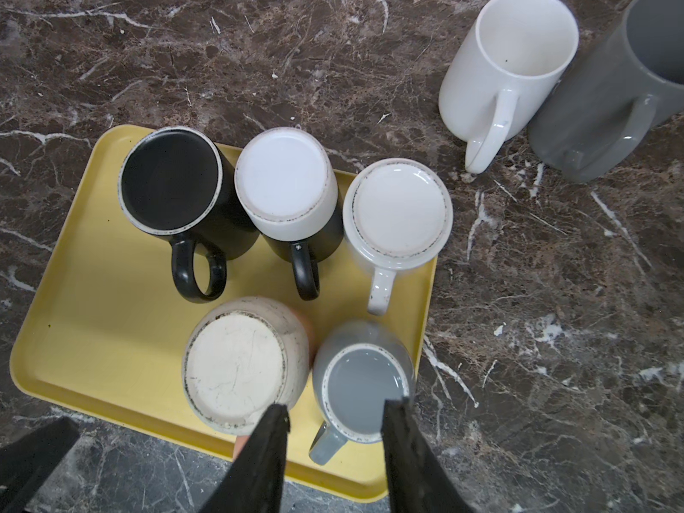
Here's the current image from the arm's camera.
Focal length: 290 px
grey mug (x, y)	(362, 386)
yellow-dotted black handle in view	No
